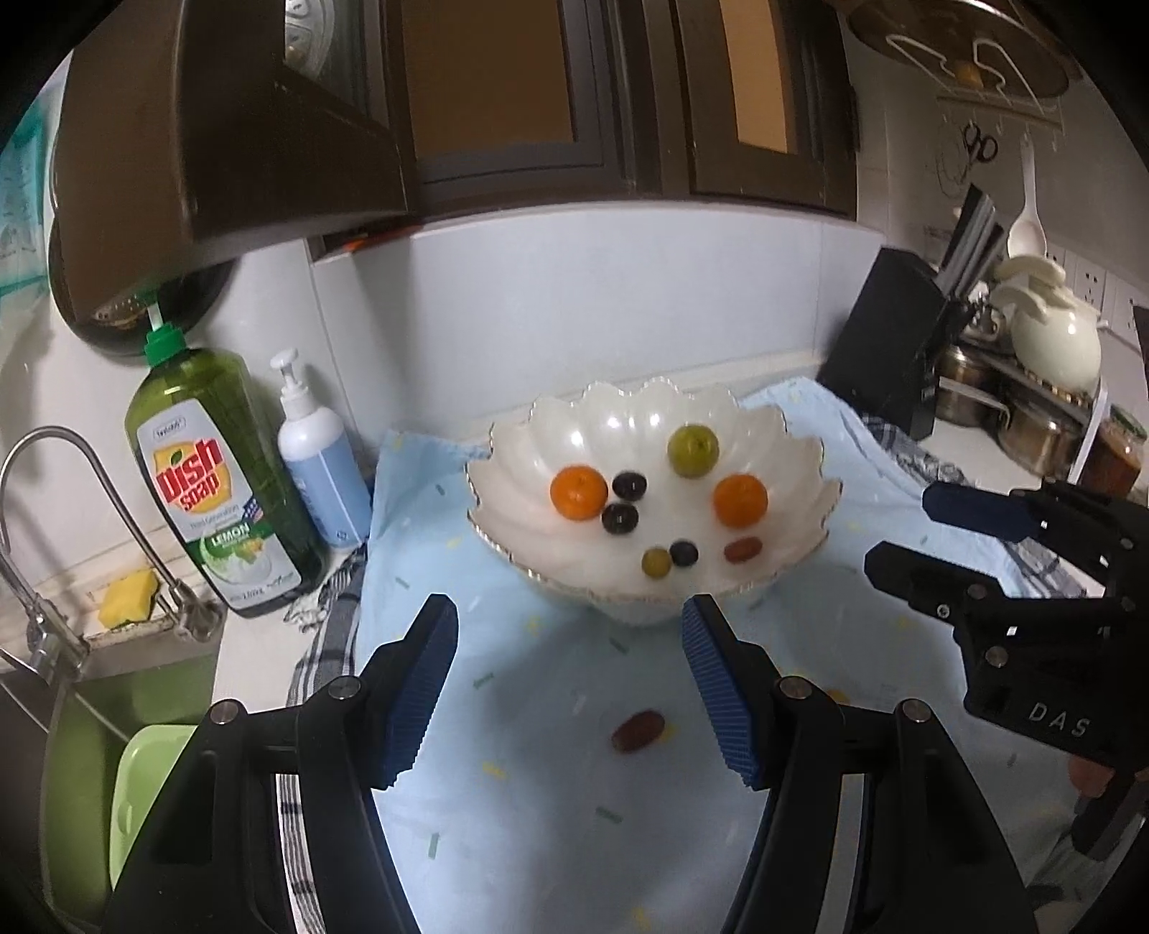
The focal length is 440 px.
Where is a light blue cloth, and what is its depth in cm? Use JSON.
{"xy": [516, 822], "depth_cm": 18.0}
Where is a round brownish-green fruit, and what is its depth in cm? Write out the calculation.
Pixel: (691, 449)
Opposite edges: (693, 424), (693, 478)
Apparent size = 478 − 424 = 54 px
True size ≈ 4.8 cm
Distance from the camera = focal length × true size ÷ apparent size = 440 × 4.8 ÷ 54 = 39.1 cm
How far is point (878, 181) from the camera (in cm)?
44.1
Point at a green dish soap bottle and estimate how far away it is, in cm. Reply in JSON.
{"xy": [217, 478], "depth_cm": 23.8}
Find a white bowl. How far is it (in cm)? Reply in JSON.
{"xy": [612, 429], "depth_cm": 43.3}
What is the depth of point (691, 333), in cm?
46.1
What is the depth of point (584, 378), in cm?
44.5
